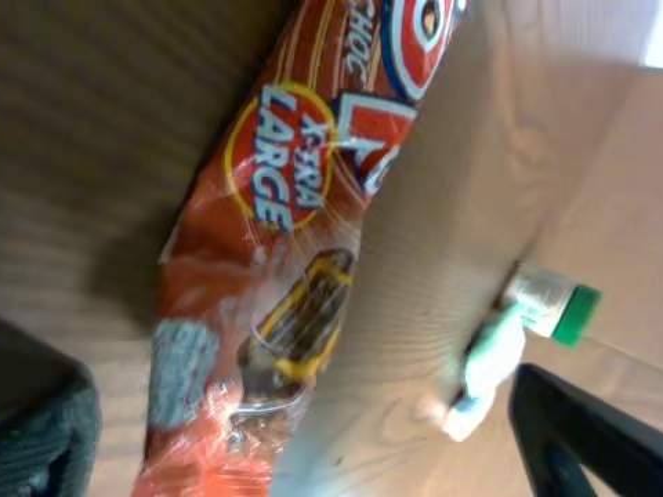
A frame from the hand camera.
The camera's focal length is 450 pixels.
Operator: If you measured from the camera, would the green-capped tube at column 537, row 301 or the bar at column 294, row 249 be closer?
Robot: the bar
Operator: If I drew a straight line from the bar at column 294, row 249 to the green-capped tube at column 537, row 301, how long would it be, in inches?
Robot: roughly 17.7 in
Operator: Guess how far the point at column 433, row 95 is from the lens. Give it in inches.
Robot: roughly 6.8 in
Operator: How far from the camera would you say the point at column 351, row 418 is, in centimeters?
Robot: roughly 25.8 cm
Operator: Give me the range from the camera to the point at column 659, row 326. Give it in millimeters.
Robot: roughly 645 mm
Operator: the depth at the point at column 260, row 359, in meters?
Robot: roughly 0.088 m
